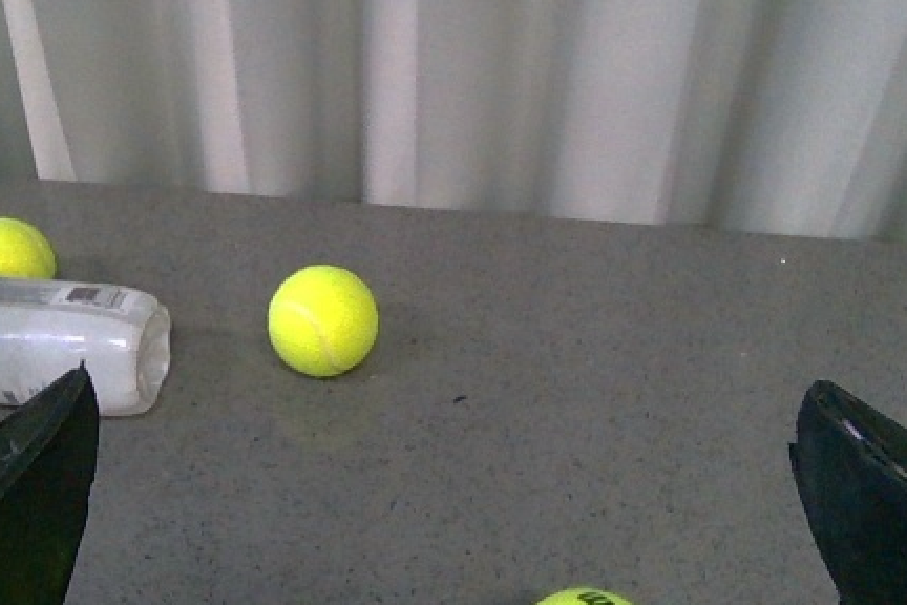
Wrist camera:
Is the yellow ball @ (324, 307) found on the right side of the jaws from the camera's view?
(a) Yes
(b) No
b
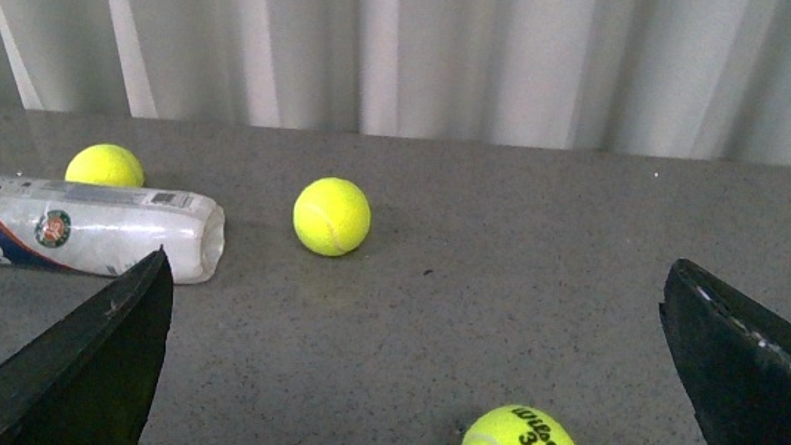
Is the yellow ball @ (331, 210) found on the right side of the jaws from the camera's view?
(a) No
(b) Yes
a
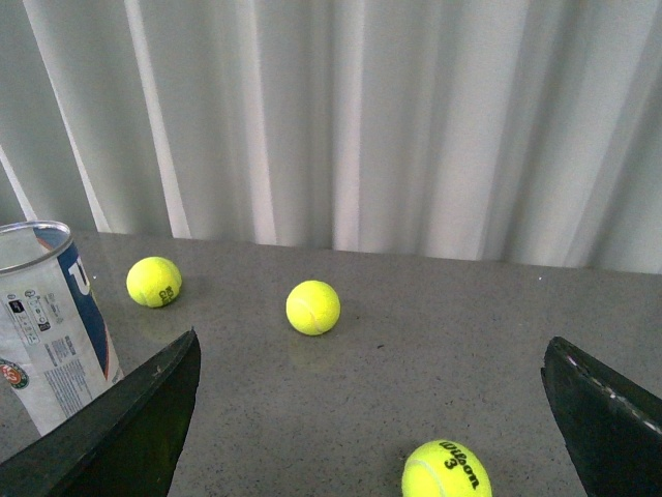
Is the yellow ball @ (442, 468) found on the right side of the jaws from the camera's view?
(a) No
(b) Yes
b
